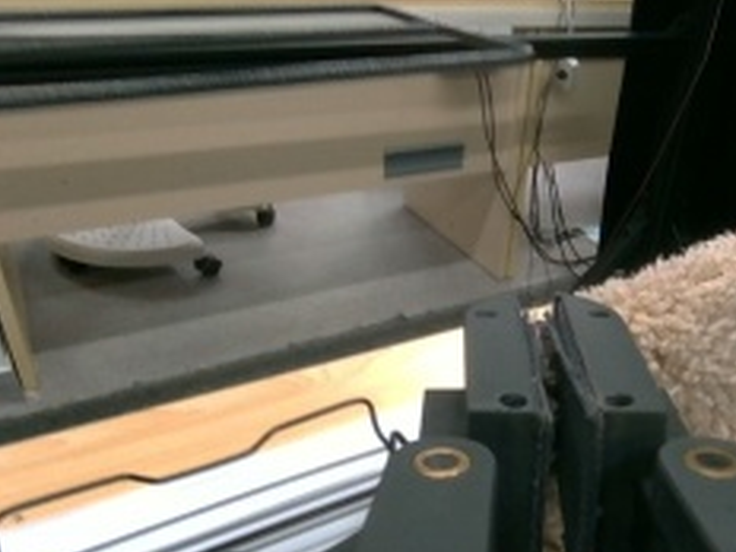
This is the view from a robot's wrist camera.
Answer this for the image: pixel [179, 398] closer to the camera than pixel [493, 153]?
yes
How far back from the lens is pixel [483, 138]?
6 feet
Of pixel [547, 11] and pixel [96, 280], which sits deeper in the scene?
pixel [96, 280]
